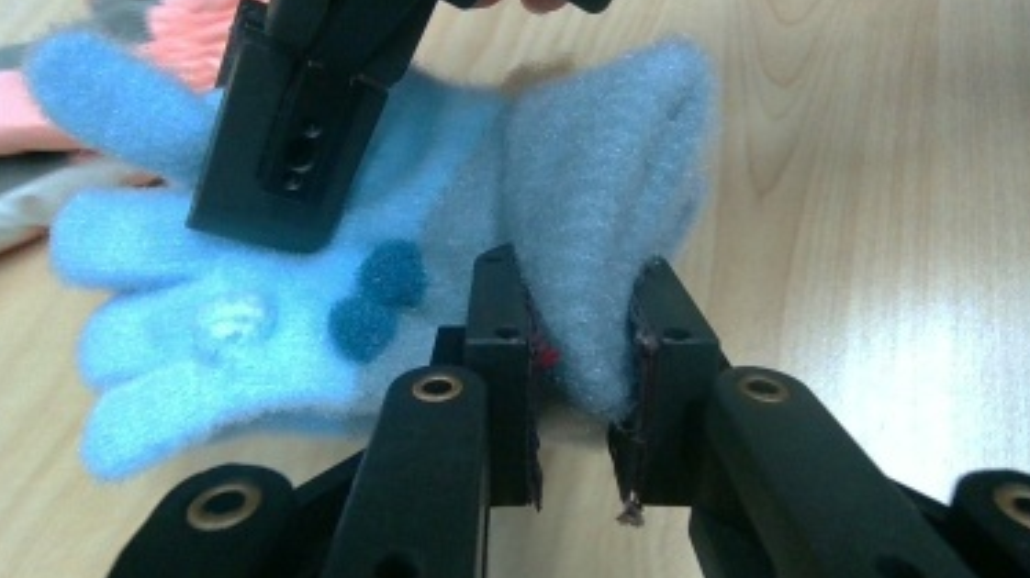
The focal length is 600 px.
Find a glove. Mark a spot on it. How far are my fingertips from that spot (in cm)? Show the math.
Where the fingertips would meet: pixel (560, 315), depth ≈ 11.4 cm
Glove: pixel (249, 337), depth ≈ 9.7 cm
Forward = object depth - fingertip depth = 9.7 - 11.4 = -1.7 cm
Right of the fingertips ≈ -5.2 cm
Down from the fingertips ≈ 0.3 cm
Distance = √(forward² + right² + down²) = √((-1.7)² + (-5.2)² + 0.3²) = 5.5 cm
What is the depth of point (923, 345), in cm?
15.3
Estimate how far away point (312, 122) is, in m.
0.101
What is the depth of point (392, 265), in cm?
10.2
